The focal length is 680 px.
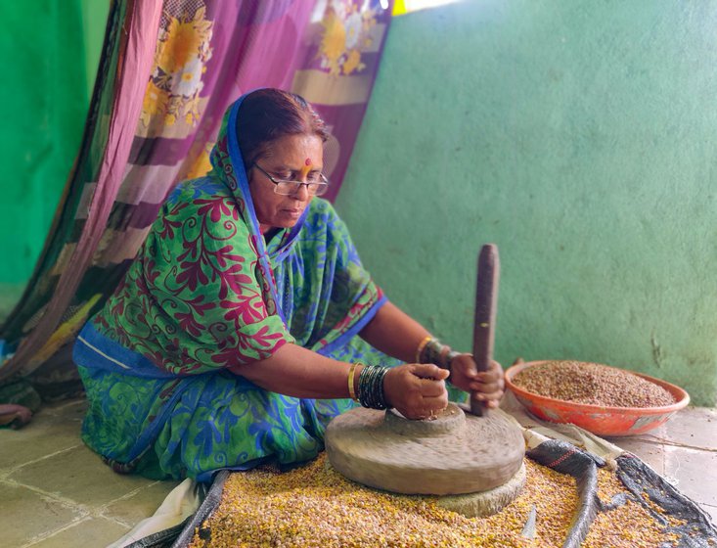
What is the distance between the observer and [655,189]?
2.86 meters

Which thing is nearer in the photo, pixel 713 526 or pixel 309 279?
pixel 713 526

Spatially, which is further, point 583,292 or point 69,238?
point 583,292

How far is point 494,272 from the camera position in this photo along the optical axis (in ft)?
5.81

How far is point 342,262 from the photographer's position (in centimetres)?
233

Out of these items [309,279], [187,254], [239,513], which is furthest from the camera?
[309,279]

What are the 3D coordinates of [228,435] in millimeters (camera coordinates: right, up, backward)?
(-359, -446, -1873)

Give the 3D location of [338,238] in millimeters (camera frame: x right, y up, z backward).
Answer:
(-67, 122, -2312)

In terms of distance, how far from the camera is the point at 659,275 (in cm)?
289

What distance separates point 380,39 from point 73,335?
6.12 ft

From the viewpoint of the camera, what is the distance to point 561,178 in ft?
9.74

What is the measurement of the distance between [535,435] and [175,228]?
1.25 m

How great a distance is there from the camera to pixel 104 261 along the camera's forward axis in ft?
8.33

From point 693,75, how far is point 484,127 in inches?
33.8

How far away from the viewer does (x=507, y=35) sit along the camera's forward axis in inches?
117

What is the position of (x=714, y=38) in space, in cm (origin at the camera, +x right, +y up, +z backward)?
(142, 94, -271)

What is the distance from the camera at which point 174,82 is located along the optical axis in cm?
229

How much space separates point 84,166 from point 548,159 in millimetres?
1893

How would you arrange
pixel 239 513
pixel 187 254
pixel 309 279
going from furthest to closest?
pixel 309 279 → pixel 187 254 → pixel 239 513

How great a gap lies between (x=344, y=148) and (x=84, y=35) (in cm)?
120

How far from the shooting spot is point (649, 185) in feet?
9.39

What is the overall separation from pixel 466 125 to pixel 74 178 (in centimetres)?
170

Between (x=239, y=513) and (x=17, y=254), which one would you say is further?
(x=17, y=254)
